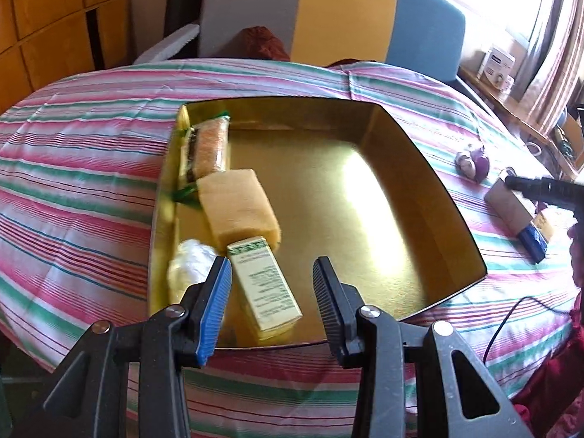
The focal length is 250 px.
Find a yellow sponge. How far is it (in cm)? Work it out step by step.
Location: (234, 202)
Endpoints: (209, 223), (268, 202)
Apparent span = √((268 − 209)² + (223 − 202)²) = 63 px
Actual span ≈ 5.4 cm
Distance = focal length × actual span ÷ apparent span = 250 × 5.4 ÷ 63 = 21.4 cm
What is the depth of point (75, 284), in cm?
17.7
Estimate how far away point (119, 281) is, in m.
0.19
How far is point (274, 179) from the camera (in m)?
0.28
